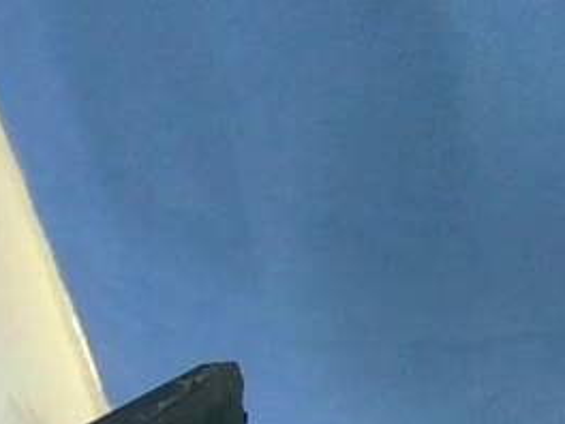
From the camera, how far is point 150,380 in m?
0.20

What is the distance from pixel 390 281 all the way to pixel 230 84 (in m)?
0.04

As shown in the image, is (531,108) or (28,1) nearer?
(531,108)

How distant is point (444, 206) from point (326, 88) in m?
0.03

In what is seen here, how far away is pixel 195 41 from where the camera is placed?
0.526 feet

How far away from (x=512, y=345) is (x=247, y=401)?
0.197 ft

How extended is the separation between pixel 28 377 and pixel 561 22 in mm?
154

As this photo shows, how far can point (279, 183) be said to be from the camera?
0.536 feet

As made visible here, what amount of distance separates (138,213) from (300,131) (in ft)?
0.14

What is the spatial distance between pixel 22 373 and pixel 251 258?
0.08 metres

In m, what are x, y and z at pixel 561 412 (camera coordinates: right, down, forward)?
(0.049, 0.035, 0.156)

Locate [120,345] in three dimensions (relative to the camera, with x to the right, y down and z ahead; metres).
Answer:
(-0.032, 0.028, 0.205)

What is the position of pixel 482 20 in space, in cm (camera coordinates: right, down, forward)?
(2.9, -2.8, 13.4)

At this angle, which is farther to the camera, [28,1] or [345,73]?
[28,1]

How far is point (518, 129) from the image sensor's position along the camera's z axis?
0.452ft

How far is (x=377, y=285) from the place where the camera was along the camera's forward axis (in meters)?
0.16

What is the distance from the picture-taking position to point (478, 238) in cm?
14.9

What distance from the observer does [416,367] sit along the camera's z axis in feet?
0.54

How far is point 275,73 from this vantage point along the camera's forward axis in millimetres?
155

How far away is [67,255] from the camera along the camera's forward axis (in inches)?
8.00
